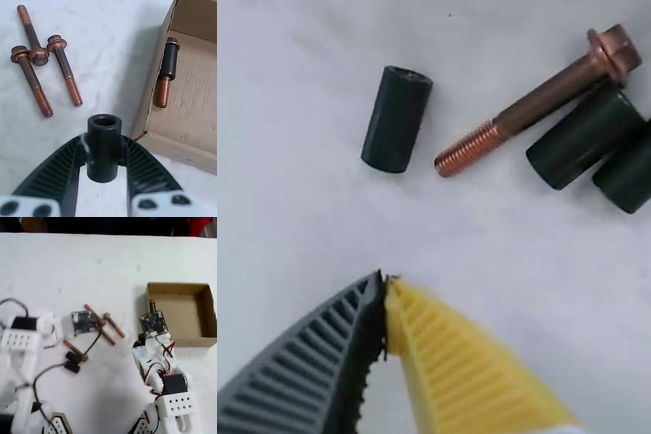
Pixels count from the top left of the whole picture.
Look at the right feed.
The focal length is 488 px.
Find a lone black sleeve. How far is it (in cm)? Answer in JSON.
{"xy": [396, 118], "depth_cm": 17.3}
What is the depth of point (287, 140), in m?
0.206
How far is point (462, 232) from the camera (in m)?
0.193
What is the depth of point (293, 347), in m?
0.101
